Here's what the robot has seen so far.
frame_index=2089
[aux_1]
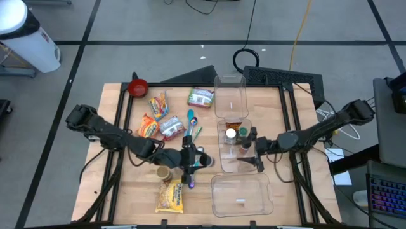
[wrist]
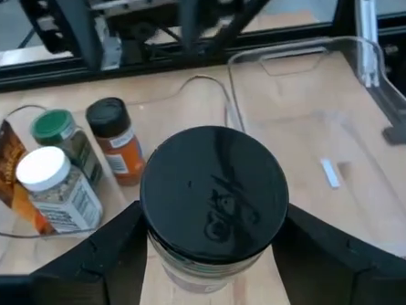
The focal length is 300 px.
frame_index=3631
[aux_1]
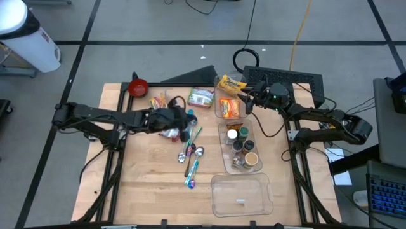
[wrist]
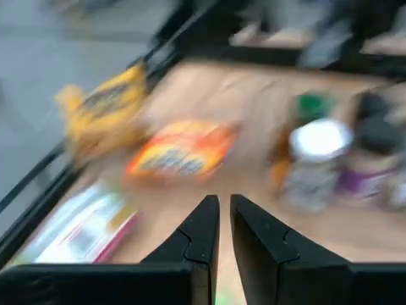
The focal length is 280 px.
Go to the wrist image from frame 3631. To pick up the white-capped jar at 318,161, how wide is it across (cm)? 4.7 cm
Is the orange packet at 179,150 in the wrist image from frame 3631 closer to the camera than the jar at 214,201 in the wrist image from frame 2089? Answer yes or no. no
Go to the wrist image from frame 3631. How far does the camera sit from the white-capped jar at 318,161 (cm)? 27.2 cm
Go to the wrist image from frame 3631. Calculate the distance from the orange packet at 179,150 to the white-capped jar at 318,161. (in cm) 16.9 cm
